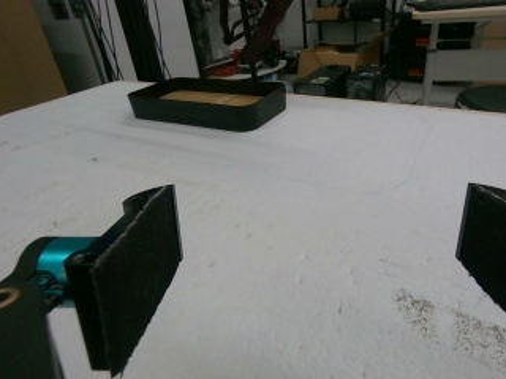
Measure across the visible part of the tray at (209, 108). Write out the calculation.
Actual span ~ 20.2 cm
Opposite edges: (130, 101), (285, 106)
Apparent span = sqrt((285 - 130)**2 + (106 - 101)**2) = 155 px
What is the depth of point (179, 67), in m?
2.523
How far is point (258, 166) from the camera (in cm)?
31.1
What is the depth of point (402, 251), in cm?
20.3
